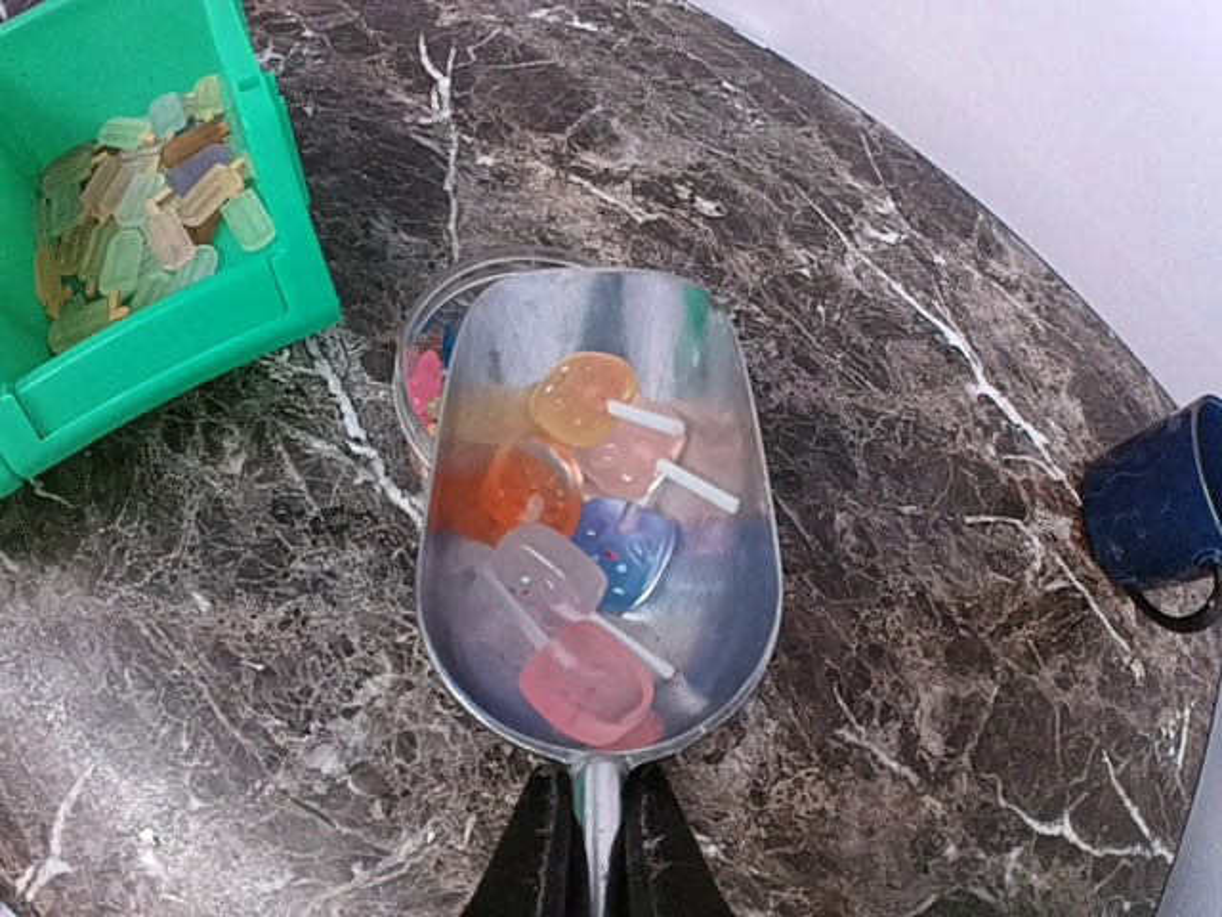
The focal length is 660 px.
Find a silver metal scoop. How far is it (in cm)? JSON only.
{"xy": [707, 625], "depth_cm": 9.8}
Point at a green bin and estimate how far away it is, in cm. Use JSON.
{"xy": [83, 62], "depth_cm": 18.1}
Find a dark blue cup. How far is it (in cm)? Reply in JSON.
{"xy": [1152, 495], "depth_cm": 23.8}
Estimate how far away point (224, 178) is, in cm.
21.2
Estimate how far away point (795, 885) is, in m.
0.201
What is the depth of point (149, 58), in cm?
20.2
